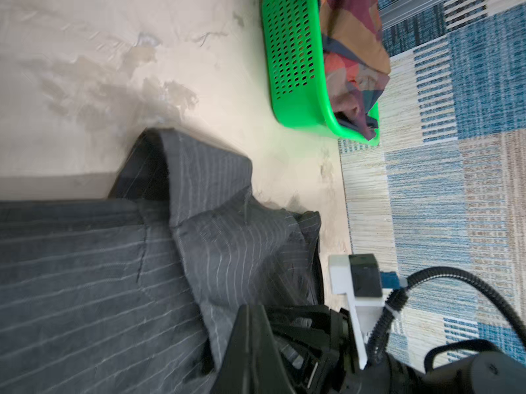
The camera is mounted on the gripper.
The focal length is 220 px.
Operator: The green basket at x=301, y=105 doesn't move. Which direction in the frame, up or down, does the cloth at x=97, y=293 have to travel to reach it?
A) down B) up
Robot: B)
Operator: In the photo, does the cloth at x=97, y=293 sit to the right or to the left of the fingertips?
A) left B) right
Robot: A)
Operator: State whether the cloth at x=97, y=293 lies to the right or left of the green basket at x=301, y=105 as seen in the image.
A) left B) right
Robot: A)
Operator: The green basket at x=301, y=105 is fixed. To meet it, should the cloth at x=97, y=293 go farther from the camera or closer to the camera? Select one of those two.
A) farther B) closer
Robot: A)
